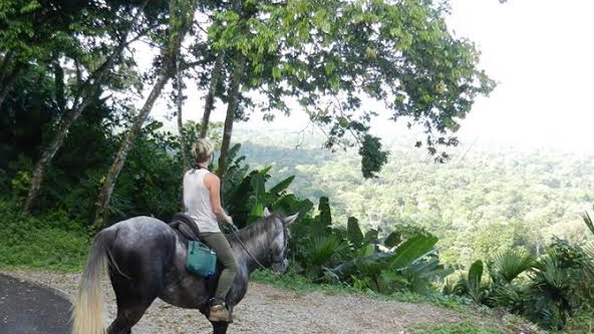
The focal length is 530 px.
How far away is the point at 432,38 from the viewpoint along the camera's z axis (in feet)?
27.5

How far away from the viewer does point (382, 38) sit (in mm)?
8919

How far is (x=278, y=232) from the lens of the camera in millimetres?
5096

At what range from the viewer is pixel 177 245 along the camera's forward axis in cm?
437

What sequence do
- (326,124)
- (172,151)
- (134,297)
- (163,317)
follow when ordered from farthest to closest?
1. (172,151)
2. (326,124)
3. (163,317)
4. (134,297)

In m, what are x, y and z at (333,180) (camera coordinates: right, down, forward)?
(3.03, 1.10, 45.28)

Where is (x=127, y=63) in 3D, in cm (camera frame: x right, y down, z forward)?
(-409, -250, 1253)

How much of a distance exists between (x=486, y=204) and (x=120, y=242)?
51.8 m

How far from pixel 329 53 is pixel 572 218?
45.3 meters

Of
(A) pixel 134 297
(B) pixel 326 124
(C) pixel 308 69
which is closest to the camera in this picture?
(A) pixel 134 297

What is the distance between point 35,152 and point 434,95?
923cm

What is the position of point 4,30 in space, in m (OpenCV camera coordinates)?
(-5.15, -2.41, 8.94)

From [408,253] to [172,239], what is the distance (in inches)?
305

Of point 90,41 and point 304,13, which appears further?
point 90,41

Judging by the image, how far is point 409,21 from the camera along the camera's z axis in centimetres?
834

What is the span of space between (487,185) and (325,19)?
5438 cm

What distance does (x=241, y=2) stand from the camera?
9.71 metres

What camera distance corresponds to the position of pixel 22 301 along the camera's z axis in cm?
678

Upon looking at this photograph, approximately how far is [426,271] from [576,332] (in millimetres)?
4086

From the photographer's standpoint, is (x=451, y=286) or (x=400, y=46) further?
(x=451, y=286)

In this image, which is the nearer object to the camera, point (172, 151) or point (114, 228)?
point (114, 228)

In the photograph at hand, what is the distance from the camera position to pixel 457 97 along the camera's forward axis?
10.3 m

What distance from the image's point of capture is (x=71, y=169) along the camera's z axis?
12369mm
